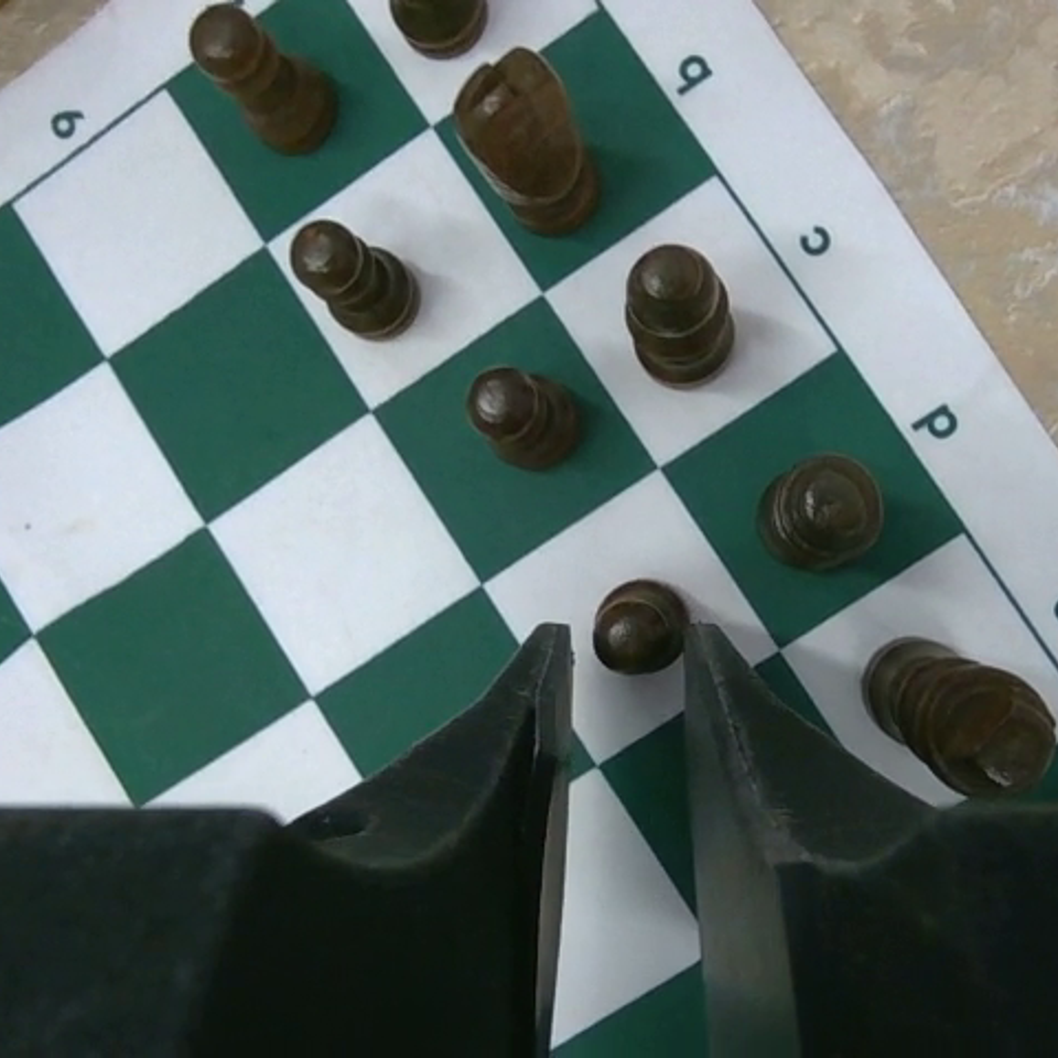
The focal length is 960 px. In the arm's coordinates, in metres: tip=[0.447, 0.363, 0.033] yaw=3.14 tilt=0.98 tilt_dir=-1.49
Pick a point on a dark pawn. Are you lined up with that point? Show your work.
Dark pawn: pixel (640, 627)
Where the gripper would land if lowered straight down: (629, 641)
Error right in the picture ≈ 0.002 m
Error up in the picture ≈ 0.002 m
Picture right, in the arm's axes = (cos(yaw), sin(yaw)) = (cos(3.14), sin(3.14)) = (-1.000, 0.002)
Picture up, in the arm's axes = (-sin(yaw), cos(yaw)) = (-0.002, -1.000)
Move = error right · picture right + error up · picture up = 0.002 · (-1.000, 0.002) + 0.002 · (-0.002, -1.000) = (-0.002, -0.002) m
New position = tip + move = (0.447, 0.363) + (-0.002, -0.002) = (0.445, 0.361) m
Length of the move = √((-0.002)² + (-0.002)²) = 0.003 m
Lined up (within 0.02 m)? 0.003 < 0.02, so yes
